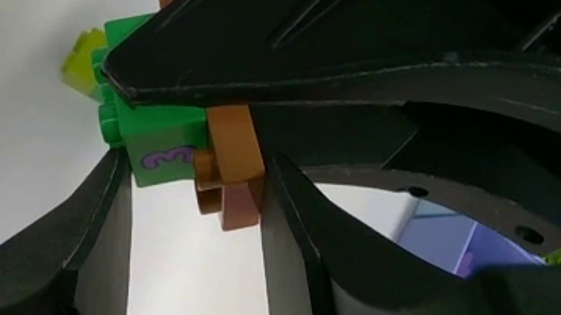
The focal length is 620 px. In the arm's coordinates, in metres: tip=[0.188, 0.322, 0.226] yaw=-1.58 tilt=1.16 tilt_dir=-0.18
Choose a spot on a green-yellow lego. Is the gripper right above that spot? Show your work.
Green-yellow lego: at (77, 68)
Spot straight below the gripper: (197, 172)
Offset right in the picture: about 0.007 m (as if seen from straight overhead; perspective puts the point's pixel left of the landing spot)
Offset up in the picture: about 0.087 m
Picture right, in the arm's axes = (cos(yaw), sin(yaw)) = (cos(-1.58), sin(-1.58)) = (-0.009, -1.000)
Picture up, in the arm's axes = (-sin(yaw), cos(yaw)) = (1.000, -0.009)
Move = offset right * picture right + offset up * picture up = 0.007 * (-0.009, -1.000) + 0.087 * (1.000, -0.009) = (0.087, -0.008) m
Goal = tip + move = (0.188, 0.322) + (0.087, -0.008) = (0.275, 0.314) m
Length of the move = sqrt(0.087^2 + (-0.008)^2) = 0.087 m
Lined up (within 0.02 m)? 0.087 >= 0.02, so no
